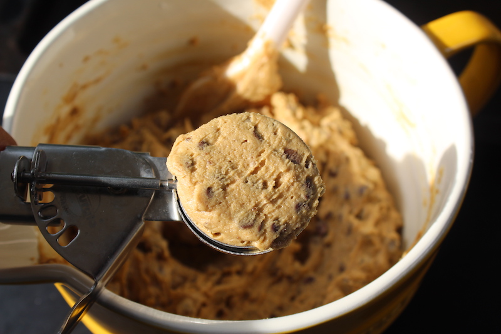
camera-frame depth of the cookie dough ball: 199 millimetres.
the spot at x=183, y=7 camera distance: 271 millimetres.
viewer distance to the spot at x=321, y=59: 289 millimetres.
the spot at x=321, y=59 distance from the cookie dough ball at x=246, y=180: 110 millimetres.
